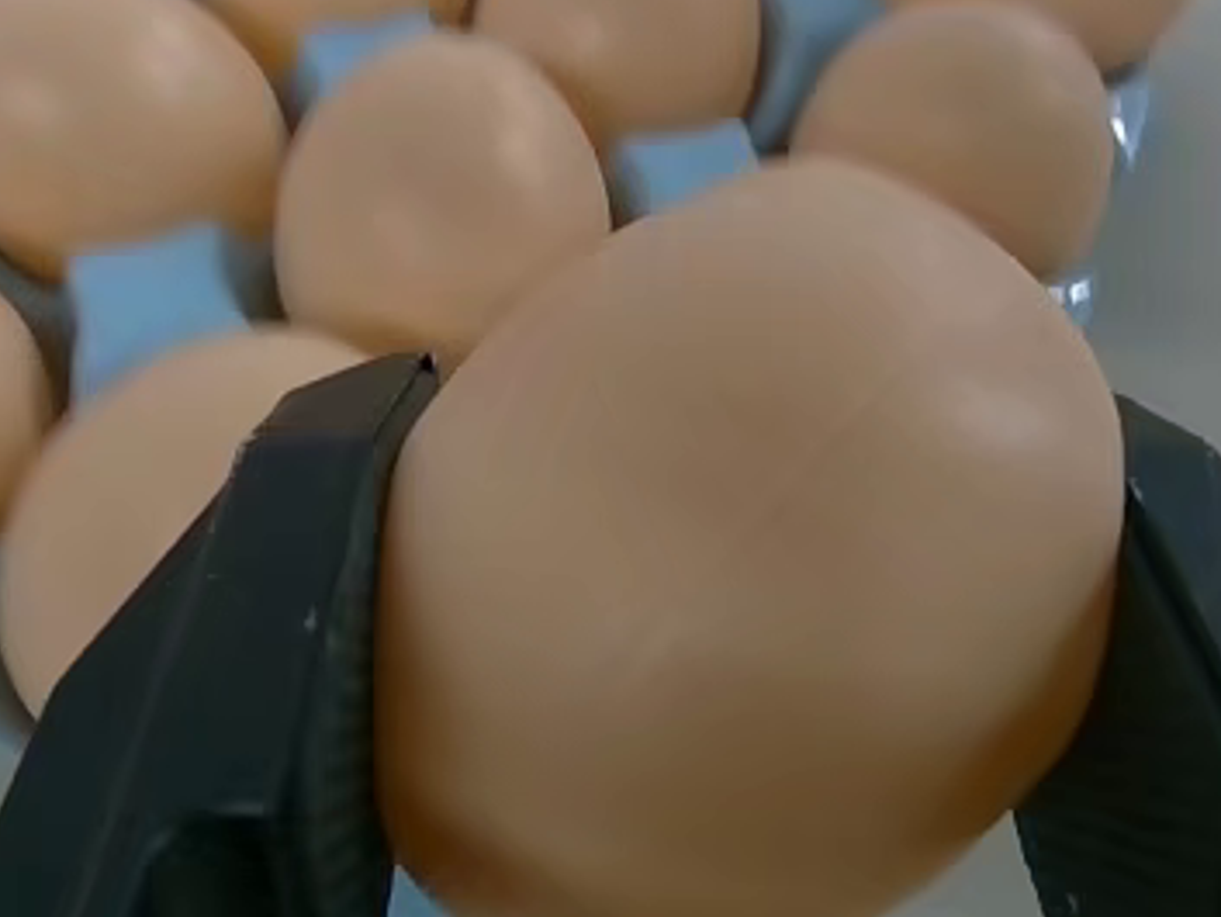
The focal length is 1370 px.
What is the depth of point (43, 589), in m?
0.12
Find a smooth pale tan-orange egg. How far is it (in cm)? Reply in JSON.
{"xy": [752, 545], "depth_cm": 6.8}
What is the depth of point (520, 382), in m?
0.08
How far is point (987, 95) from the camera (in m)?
0.16
